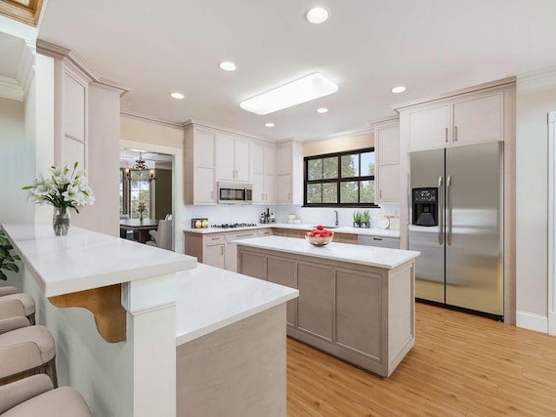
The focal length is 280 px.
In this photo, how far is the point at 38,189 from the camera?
158 cm

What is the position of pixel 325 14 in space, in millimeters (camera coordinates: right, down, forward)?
(328, -1317, 1870)

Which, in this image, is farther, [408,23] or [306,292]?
[306,292]

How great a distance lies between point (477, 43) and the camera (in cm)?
215

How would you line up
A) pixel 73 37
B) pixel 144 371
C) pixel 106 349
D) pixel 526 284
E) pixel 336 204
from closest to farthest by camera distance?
pixel 144 371
pixel 106 349
pixel 73 37
pixel 526 284
pixel 336 204

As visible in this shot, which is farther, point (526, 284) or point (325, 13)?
point (526, 284)

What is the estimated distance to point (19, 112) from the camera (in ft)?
9.74

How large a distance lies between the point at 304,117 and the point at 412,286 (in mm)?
2898

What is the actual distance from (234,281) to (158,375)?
646mm

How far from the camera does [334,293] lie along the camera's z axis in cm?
231

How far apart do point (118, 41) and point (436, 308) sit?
428 centimetres

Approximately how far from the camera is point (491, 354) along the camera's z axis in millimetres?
2300

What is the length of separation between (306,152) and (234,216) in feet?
6.58

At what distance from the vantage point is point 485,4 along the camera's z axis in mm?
1723

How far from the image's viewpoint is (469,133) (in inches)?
123

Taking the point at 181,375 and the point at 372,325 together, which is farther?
the point at 372,325

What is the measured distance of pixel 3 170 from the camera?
9.49 ft

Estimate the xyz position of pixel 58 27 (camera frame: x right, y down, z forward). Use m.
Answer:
(-1.61, -1.33, 2.13)

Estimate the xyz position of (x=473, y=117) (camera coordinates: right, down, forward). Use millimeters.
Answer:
(2258, -1047, 3099)

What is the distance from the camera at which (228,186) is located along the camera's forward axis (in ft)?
16.4

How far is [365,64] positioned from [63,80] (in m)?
2.66

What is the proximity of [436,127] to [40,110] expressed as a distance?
402cm

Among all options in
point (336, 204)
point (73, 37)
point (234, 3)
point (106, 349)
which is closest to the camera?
point (106, 349)
